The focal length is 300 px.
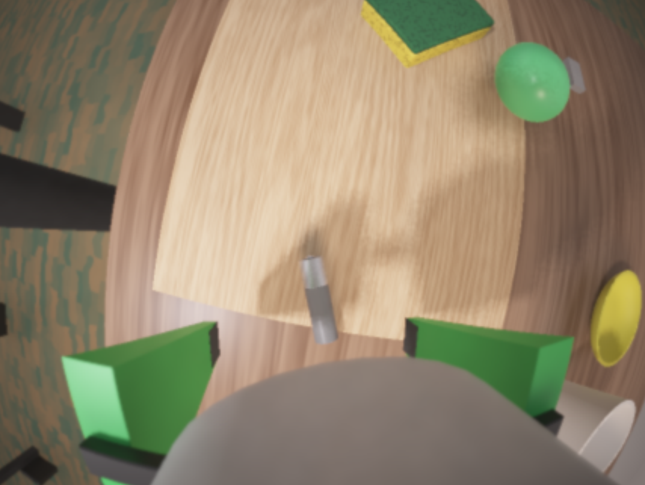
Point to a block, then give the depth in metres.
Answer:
(574, 74), 0.180 metres

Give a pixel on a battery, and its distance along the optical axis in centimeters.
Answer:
[319, 299], 16.6 centimeters

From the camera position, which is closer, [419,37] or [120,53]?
[419,37]

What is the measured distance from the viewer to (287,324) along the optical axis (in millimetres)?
179

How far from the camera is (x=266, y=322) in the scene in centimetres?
17.9

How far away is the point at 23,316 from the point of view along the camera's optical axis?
921mm

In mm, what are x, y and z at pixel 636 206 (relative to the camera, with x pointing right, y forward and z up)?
(338, 196, 33)

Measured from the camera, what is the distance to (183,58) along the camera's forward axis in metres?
0.17

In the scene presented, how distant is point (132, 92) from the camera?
0.94m

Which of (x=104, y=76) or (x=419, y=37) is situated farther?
(x=104, y=76)

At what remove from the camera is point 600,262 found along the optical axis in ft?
0.63

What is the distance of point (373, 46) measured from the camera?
7.07 inches

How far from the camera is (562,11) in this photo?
0.623ft

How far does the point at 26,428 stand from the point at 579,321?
2364 mm

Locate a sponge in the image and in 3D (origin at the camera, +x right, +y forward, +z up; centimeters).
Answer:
(425, 17), at (7.3, 15.6, 15.0)

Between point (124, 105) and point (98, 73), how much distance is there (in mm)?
281

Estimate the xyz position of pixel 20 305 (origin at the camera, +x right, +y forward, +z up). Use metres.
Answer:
(-1.469, 0.919, -0.337)

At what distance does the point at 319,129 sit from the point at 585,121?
25.3cm

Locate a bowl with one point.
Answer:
(615, 318)

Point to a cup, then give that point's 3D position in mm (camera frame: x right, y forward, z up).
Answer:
[580, 411], at (169, 122, -110)

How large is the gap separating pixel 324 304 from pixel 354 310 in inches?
0.98

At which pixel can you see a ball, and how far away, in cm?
(532, 82), 13.8 cm

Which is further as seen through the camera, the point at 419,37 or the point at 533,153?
the point at 533,153
